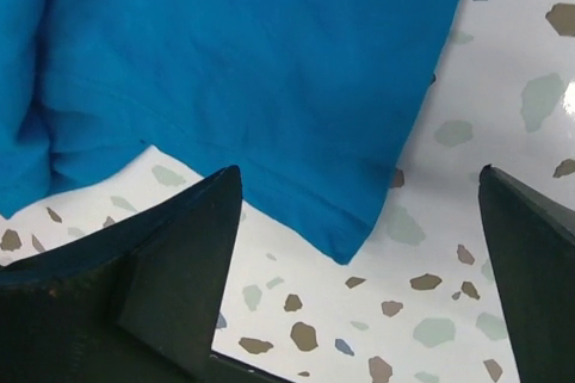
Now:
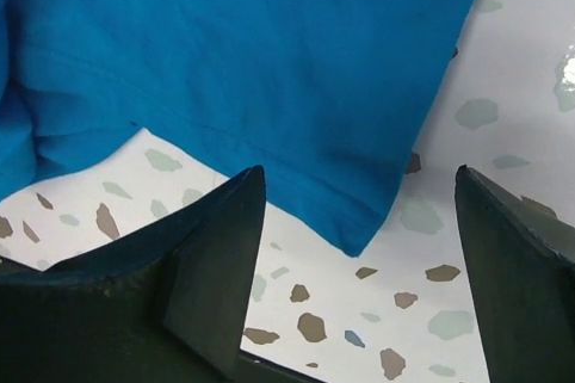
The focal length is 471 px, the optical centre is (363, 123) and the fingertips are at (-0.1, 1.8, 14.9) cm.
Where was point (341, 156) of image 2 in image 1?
[333, 169]
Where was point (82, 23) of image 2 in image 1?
[102, 50]
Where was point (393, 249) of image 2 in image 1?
[379, 259]
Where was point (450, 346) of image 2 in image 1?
[434, 353]
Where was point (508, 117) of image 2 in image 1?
[481, 137]
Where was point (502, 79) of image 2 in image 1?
[475, 103]
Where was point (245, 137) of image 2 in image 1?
[244, 154]
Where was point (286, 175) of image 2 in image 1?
[283, 189]
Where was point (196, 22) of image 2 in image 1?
[203, 49]
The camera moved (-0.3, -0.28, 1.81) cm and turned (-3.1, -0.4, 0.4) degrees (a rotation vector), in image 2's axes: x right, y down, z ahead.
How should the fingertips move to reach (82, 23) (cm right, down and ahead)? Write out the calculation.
In image 1: (102, 50)
Lens distortion: small
Without the rotation = (102, 50) rotated by (3.1, 0.4, -0.4) degrees = (103, 26)
Parallax in x = 103 - 82 = 21 px
Pixels from centre = 103 - 363 = -260 px
Depth = (focal length * move right - pixels from centre * move ahead) / parallax = (471 * (-0.3) - (-260) * 1.81) / 21 = (-141.3 - (-470.6)) / 21 = 329.3 / 21 = 15.7 cm
Right of the camera = (x - centre x) * depth / focal length = (82 - 363) * 15.7 / 471 = -9.4 cm
Down from the camera = (y - centre y) * depth / focal length = (23 - 123) * 15.7 / 471 = -3.3 cm
From the fingertips = (right, down, depth) - fingertips = (-9.4, -3.3, 15.7) - (-0.1, 1.8, 14.9) = (-9.3, -5.1, 0.8) cm
Between the fingers? no
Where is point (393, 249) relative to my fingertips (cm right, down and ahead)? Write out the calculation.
In image 1: (379, 259)
Lens distortion: small, but there's too little parallax to triangulate reliably
Depth: about 18.9 cm
Right of the camera = (x - centre x) * depth / focal length = (393 - 363) * 18.9 / 471 = 1.2 cm
Down from the camera = (y - centre y) * depth / focal length = (249 - 123) * 18.9 / 471 = 5.1 cm
From the fingertips = (right, down, depth) - fingertips = (1.2, 5.1, 18.9) - (-0.1, 1.8, 14.9) = (1.3, 3.3, 4.0) cm
Between the fingers? no
